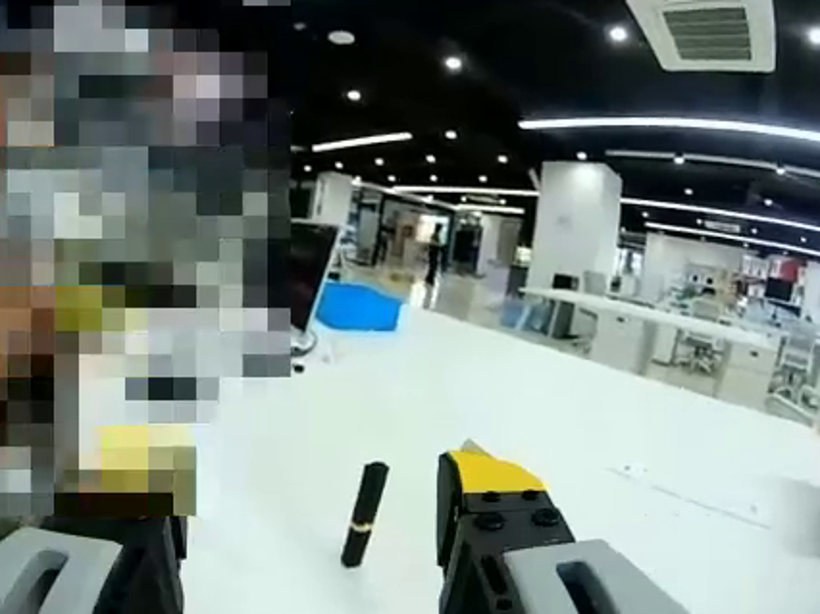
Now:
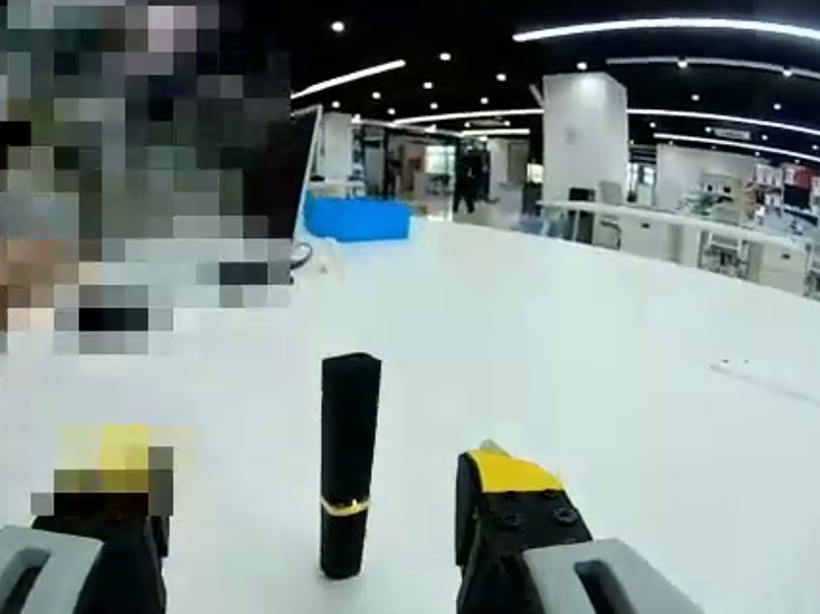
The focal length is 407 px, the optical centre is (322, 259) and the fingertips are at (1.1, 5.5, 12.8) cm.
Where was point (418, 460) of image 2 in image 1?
[409, 523]
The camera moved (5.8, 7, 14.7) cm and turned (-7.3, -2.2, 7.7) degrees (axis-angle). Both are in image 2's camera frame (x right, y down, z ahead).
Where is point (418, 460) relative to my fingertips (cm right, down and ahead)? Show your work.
Match in image 1: (409, 523)
Lens distortion: too large to triangulate
Estimated depth ≈ 20.8 cm
Right of the camera ≈ 5.5 cm
Down from the camera ≈ 11.6 cm
From the fingertips = (right, down, depth) − fingertips = (5.5, 11.6, 20.8) − (1.1, 5.5, 12.8) = (4.4, 6.1, 8.0) cm
Between the fingers? no
